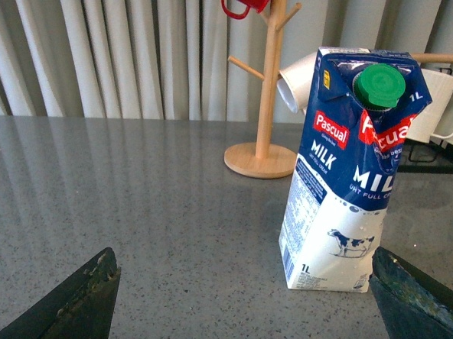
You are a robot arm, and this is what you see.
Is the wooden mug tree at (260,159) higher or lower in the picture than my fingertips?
Higher
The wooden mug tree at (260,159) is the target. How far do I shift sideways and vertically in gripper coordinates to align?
Right: 0.072 metres, then down: 0.142 metres
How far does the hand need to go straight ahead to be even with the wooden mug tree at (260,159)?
About 0.380 metres
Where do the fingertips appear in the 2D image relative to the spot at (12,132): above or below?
Below
